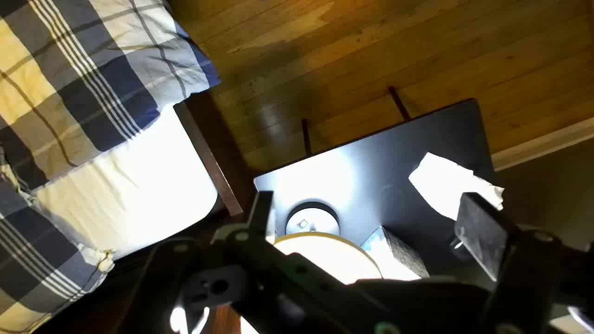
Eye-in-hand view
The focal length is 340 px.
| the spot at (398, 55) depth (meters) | 1.26 |
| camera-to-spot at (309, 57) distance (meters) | 1.28 |
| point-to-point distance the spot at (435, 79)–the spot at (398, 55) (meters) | 0.17 |
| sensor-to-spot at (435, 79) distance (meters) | 1.28 |
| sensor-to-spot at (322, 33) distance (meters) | 1.24 |
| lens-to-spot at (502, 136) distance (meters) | 1.33 |
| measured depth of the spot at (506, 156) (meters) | 1.34 |
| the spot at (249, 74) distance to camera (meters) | 1.31 |
